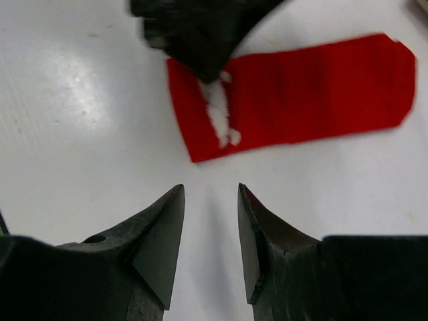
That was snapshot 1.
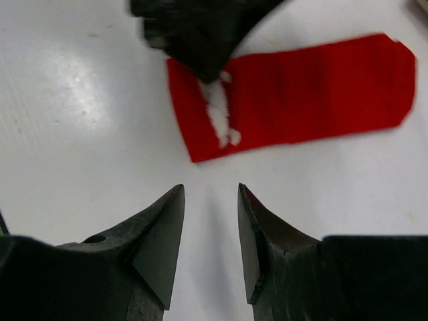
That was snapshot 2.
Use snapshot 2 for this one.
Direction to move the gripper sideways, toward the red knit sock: right.
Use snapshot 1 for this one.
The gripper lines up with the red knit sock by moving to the right.
